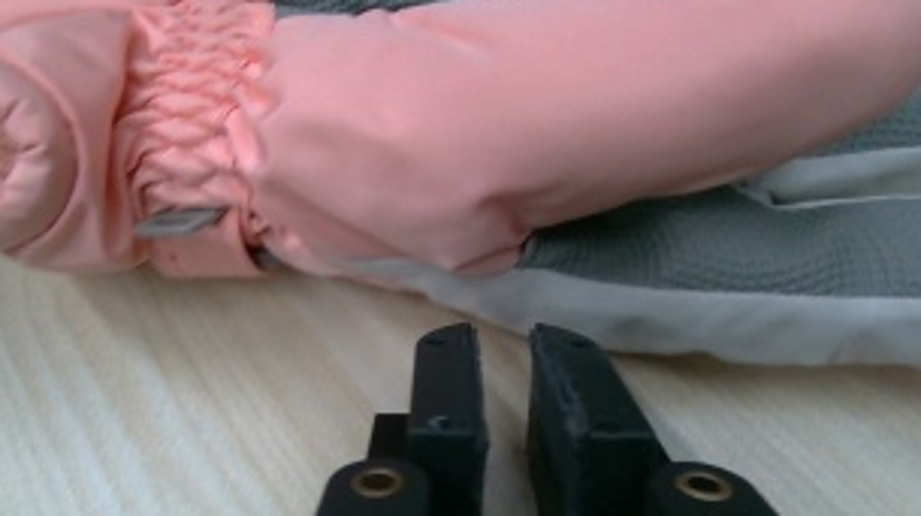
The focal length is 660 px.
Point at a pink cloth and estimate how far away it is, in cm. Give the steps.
Location: (430, 128)
Edges: (4, 120), (871, 120)
Size in pixels = 871 − 4 = 867 px
Physical size ≈ 12.5 cm
Depth = focal length × physical size ÷ size in pixels = 660 × 12.5 ÷ 867 = 9.5 cm
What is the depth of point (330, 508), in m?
0.063
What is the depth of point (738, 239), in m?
0.102
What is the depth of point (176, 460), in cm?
12.4
